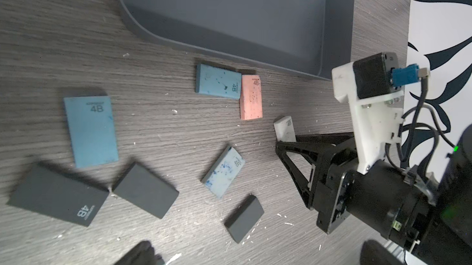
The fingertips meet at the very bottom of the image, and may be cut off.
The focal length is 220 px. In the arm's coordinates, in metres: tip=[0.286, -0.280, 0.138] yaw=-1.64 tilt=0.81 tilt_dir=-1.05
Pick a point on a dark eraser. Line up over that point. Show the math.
Dark eraser: at (139, 187)
Going straight down, the gripper lands at: (166, 191)
Gap right in the image ≈ -0.021 m
Gap up in the image ≈ 0.008 m
Image right, in the arm's axes = (cos(yaw), sin(yaw)) = (cos(-1.64), sin(-1.64)) = (-0.069, -0.998)
Image up, in the arm's axes = (-sin(yaw), cos(yaw)) = (0.998, -0.069)
Move = gap right × image right + gap up × image up = -0.021 × (-0.069, -0.998) + 0.008 × (0.998, -0.069) = (0.009, 0.020) m
Target = tip + move = (0.286, -0.280) + (0.009, 0.020) = (0.295, -0.260) m
Length of the move = √(0.009² + 0.020²) = 0.022 m
Lined up to begin with (within 0.02 m)? 0.022 ≥ 0.02, so no
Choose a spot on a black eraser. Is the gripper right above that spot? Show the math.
Black eraser: at (49, 193)
Going straight down, the gripper lands at: (166, 191)
Gap right in the image ≈ -0.071 m
Gap up in the image ≈ 0.013 m
Image right, in the arm's axes = (cos(yaw), sin(yaw)) = (cos(-1.64), sin(-1.64)) = (-0.069, -0.998)
Image up, in the arm's axes = (-sin(yaw), cos(yaw)) = (0.998, -0.069)
Move = gap right × image right + gap up × image up = -0.071 × (-0.069, -0.998) + 0.013 × (0.998, -0.069) = (0.018, 0.070) m
Target = tip + move = (0.286, -0.280) + (0.018, 0.070) = (0.304, -0.210) m
Length of the move = √(0.018² + 0.070²) = 0.072 m
Lined up (within 0.02 m)? 0.072 ≥ 0.02, so no
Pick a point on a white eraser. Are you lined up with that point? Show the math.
White eraser: at (283, 125)
Going straight down, the gripper lands at: (166, 191)
Gap right in the image ≈ 0.145 m
Gap up in the image ≈ 0.048 m
Image right, in the arm's axes = (cos(yaw), sin(yaw)) = (cos(-1.64), sin(-1.64)) = (-0.069, -0.998)
Image up, in the arm's axes = (-sin(yaw), cos(yaw)) = (0.998, -0.069)
Move = gap right × image right + gap up × image up = 0.145 × (-0.069, -0.998) + 0.048 × (0.998, -0.069) = (0.038, -0.148) m
Target = tip + move = (0.286, -0.280) + (0.038, -0.148) = (0.324, -0.428) m
Length of the move = √(0.038² + (-0.148)²) = 0.153 m
Lined up (within 0.02 m)? 0.153 ≥ 0.02, so no
